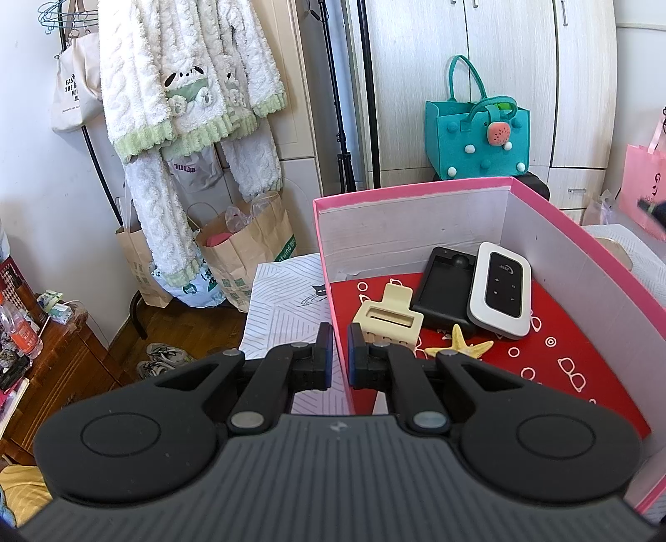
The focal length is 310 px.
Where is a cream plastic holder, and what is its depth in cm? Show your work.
Pixel: (389, 319)
Endpoints: (359, 308), (422, 321)
Apparent size = √((422 − 359)² + (321 − 308)²) = 64 px
Physical size ≈ 5.2 cm
Depth = focal length × physical size / apparent size = 310 × 5.2 / 64 = 25.2 cm
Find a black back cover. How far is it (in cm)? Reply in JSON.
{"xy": [445, 283], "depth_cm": 27.5}
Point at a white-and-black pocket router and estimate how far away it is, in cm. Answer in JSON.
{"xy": [499, 292], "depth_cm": 24.3}
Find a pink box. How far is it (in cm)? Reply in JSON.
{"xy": [416, 192], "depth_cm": 27.3}
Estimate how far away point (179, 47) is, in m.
0.506
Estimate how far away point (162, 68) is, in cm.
49.5
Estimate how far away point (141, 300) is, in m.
1.171
